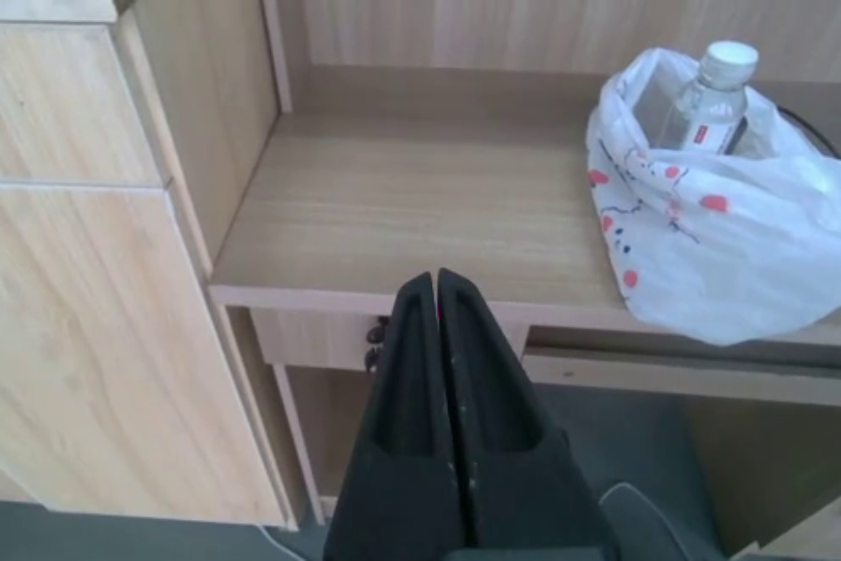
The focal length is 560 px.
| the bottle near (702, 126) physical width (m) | 0.052 |
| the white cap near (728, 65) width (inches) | 1.4 |
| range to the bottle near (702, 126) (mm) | 452 |
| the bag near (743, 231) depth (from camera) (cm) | 42.5 |
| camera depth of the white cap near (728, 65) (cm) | 41.5 |
